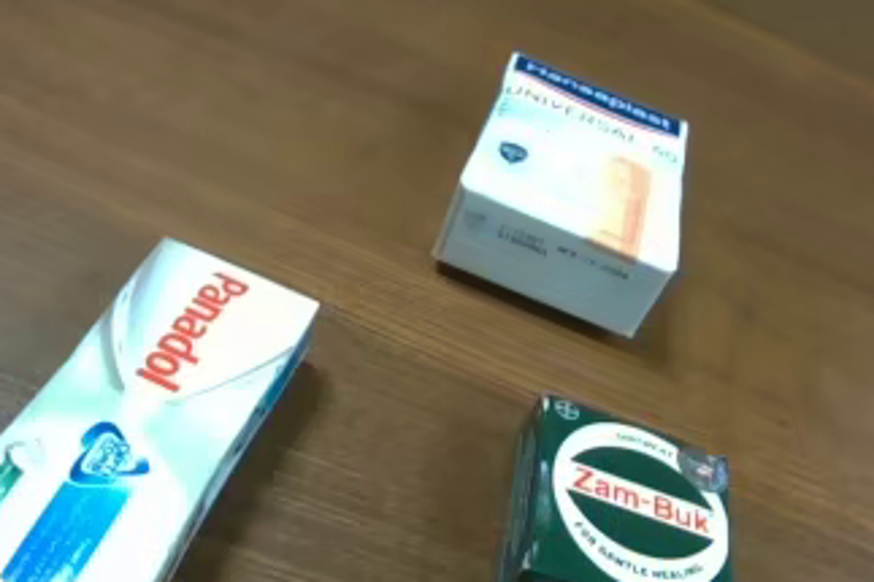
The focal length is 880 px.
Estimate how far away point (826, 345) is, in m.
0.362
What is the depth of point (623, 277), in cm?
30.0
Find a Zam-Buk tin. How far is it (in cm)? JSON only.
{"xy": [623, 529], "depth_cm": 23.8}
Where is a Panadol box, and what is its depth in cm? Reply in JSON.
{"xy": [109, 464], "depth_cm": 20.0}
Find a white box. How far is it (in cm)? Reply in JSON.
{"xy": [566, 193], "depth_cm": 30.0}
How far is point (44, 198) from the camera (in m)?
0.279
